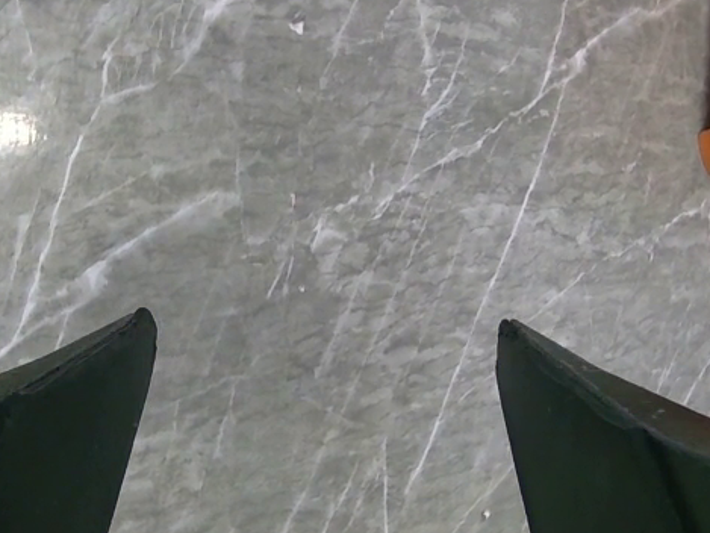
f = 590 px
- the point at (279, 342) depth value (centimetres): 37.1
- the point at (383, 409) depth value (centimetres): 41.2
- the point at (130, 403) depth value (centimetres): 13.4
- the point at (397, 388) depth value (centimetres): 41.5
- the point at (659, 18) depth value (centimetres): 49.3
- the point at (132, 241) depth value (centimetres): 32.5
